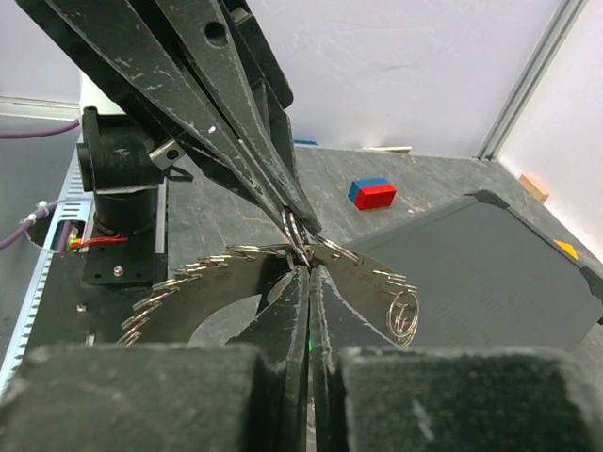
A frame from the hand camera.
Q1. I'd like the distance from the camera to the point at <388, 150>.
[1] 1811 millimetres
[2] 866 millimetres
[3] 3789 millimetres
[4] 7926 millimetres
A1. 2

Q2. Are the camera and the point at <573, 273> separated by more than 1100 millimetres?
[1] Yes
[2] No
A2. 2

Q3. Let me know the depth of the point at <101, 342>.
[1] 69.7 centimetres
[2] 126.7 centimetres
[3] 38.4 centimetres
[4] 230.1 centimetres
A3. 3

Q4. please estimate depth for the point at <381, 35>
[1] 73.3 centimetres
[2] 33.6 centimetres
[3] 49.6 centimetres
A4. 1

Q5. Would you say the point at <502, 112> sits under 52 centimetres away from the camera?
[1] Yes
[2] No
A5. 2

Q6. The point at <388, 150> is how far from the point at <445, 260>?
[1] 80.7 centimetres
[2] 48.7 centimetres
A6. 2

